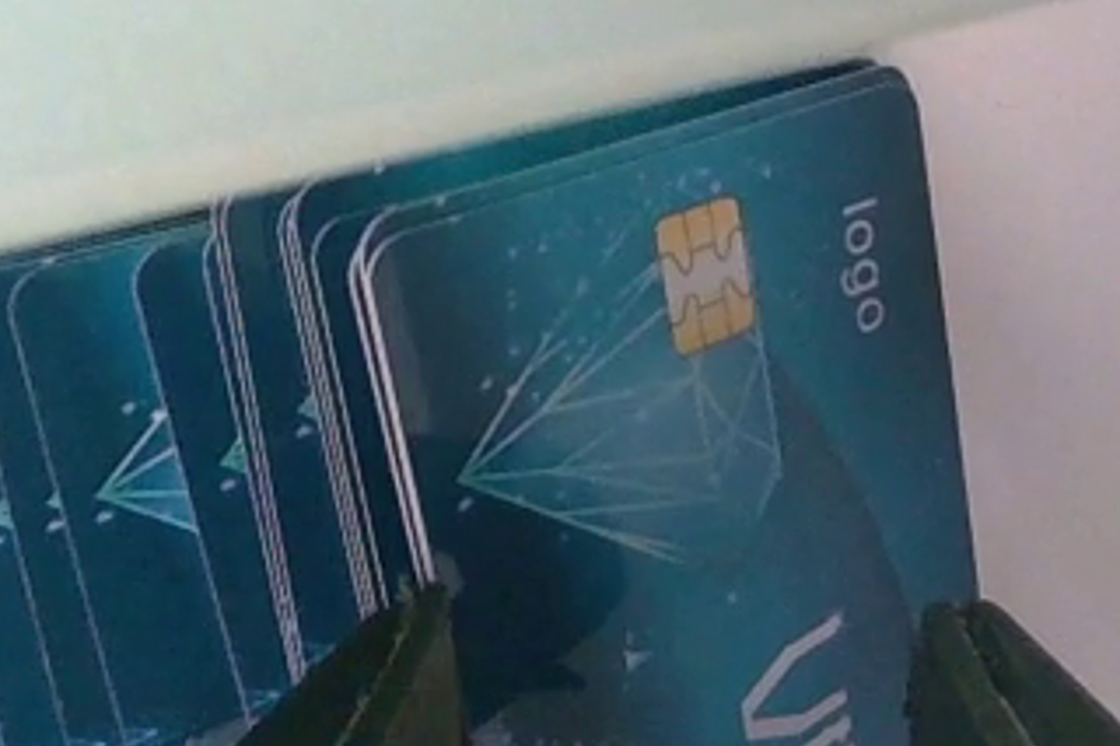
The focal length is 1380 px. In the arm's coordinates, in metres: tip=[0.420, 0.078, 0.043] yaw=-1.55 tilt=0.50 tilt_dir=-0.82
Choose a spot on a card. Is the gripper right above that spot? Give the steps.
Card: pixel (670, 376)
Spot straight below the gripper: (651, 630)
Gap right in the image ≈ 0.001 m
Gap up in the image ≈ 0.019 m
Image right, in the arm's axes = (cos(yaw), sin(yaw)) = (cos(-1.55), sin(-1.55)) = (0.021, -1.000)
Image up, in the arm's axes = (-sin(yaw), cos(yaw)) = (1.000, 0.021)
Move = gap right · image right + gap up · image up = 0.001 · (0.021, -1.000) + 0.019 · (1.000, 0.021) = (0.019, -0.001) m
Target = tip + move = (0.420, 0.078) + (0.019, -0.001) = (0.439, 0.077) m
Length of the move = √(0.019² + (-0.001)²) = 0.019 m
Lined up (within 0.02 m)? 0.019 < 0.02, so yes
